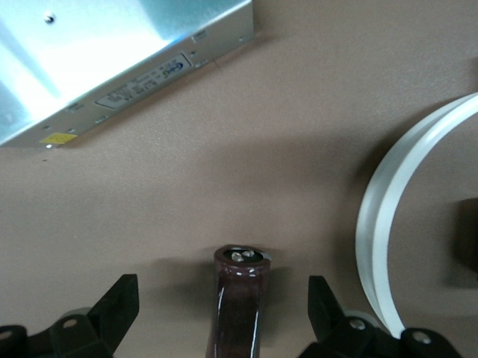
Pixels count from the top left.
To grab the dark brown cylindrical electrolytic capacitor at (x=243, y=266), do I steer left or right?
right
